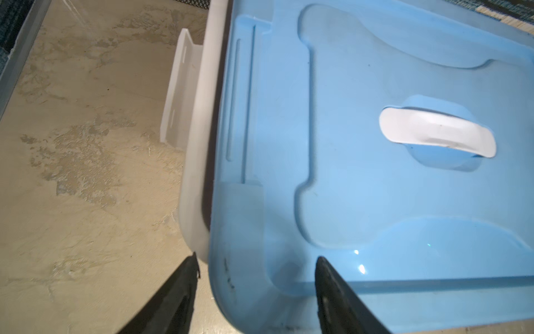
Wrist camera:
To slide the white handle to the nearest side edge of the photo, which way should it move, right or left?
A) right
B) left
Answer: A
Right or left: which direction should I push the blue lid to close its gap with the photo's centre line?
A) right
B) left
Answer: B
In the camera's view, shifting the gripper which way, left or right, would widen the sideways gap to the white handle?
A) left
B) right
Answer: A
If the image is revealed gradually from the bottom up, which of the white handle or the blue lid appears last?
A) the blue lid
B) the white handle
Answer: B
